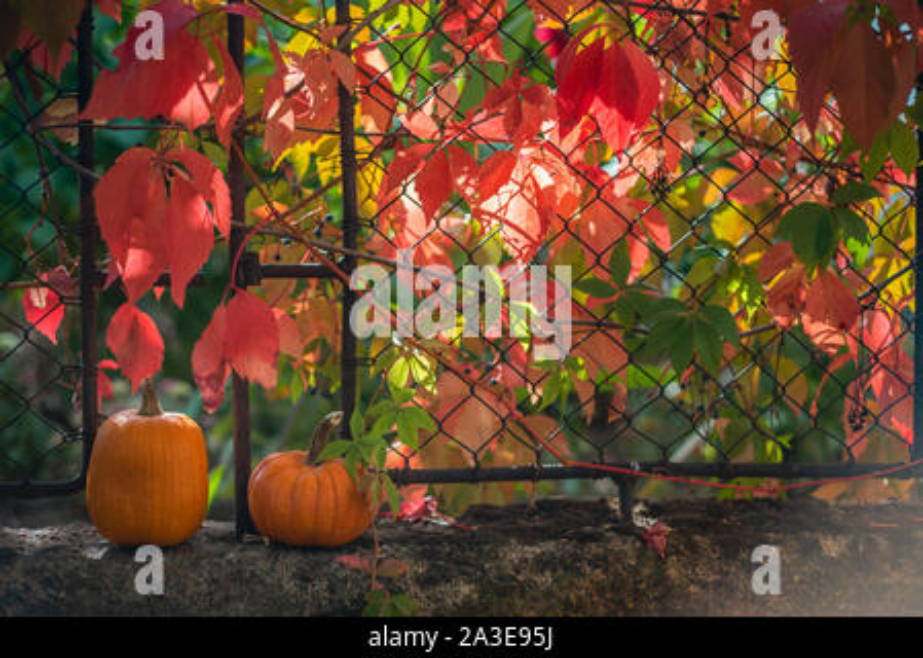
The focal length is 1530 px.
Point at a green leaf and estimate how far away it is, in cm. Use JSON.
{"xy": [810, 233], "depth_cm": 159.4}
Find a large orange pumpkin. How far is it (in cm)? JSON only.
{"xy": [149, 476], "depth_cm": 157.4}
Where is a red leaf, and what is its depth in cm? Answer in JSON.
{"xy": [161, 216], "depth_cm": 147.2}
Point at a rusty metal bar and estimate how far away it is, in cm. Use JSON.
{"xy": [644, 467], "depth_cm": 173.8}
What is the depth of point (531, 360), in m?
1.72
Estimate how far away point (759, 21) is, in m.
1.61
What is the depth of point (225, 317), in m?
1.55
